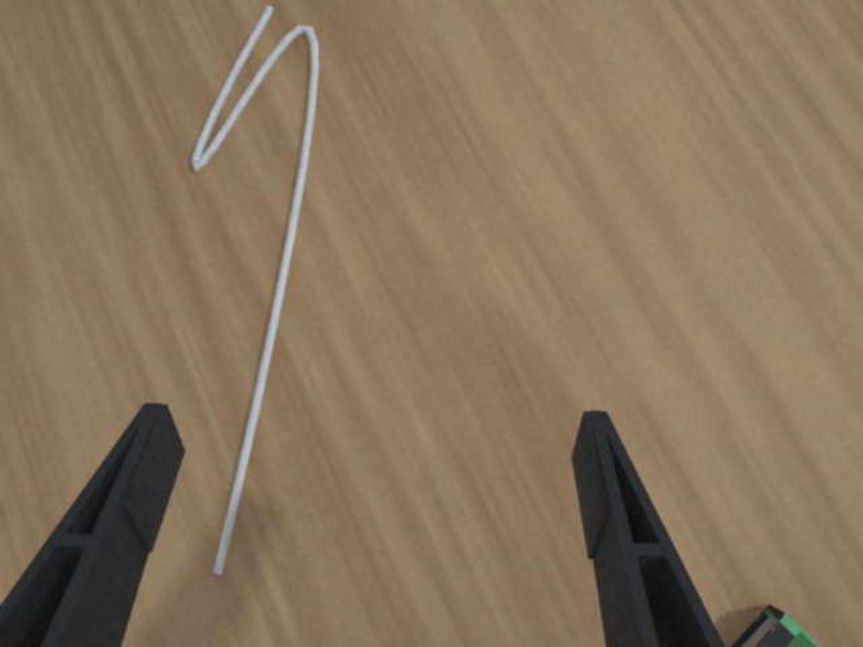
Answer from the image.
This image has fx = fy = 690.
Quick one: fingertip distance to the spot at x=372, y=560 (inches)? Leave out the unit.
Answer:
4
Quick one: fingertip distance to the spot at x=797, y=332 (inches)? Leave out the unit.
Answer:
7
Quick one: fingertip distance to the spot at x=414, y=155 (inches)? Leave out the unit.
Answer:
6
